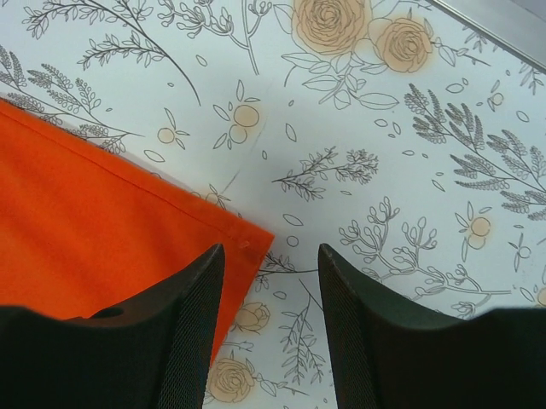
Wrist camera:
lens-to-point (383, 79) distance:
0.171 m
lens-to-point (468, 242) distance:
0.181 m
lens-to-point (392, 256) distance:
0.181 m
